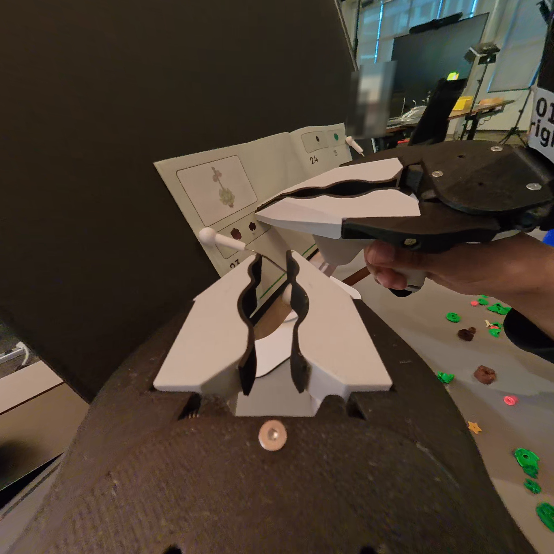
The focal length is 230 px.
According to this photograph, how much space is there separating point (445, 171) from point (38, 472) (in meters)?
0.419

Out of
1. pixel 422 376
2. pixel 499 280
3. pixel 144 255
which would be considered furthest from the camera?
pixel 499 280

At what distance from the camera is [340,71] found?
0.926ft

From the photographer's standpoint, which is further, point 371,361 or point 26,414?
point 26,414

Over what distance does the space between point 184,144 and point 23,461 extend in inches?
13.23

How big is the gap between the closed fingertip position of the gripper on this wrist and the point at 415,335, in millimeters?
256

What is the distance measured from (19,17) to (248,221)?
0.123 meters

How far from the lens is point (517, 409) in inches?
8.94

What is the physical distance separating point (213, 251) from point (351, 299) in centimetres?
8.7

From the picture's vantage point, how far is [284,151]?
196 millimetres

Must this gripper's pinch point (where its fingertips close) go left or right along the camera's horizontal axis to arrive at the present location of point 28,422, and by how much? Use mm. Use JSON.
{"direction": "left", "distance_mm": 275}

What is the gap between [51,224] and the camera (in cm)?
9.0

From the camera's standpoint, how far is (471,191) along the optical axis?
0.399ft

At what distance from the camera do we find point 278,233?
18.3 centimetres

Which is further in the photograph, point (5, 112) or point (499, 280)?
point (499, 280)

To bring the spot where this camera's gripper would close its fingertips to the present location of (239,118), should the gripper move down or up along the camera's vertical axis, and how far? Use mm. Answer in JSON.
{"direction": "up", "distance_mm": 97}

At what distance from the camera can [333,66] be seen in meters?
0.269

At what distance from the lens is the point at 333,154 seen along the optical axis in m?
0.253

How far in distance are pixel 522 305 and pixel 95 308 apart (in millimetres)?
266

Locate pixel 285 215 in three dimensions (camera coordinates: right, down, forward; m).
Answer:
(0.006, -0.040, 0.152)

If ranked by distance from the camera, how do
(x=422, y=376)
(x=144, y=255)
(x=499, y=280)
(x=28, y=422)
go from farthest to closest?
1. (x=28, y=422)
2. (x=499, y=280)
3. (x=144, y=255)
4. (x=422, y=376)

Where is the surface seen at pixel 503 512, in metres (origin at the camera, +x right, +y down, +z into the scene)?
(0.042, 0.044, 0.043)

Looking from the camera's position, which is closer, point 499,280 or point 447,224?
point 447,224

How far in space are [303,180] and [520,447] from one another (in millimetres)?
303

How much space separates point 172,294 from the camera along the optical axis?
0.399ft

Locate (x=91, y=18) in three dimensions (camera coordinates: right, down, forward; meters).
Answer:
(-0.084, -0.117, 0.105)

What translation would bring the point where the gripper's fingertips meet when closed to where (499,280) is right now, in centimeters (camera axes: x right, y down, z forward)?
(14.7, 1.7, 0.1)
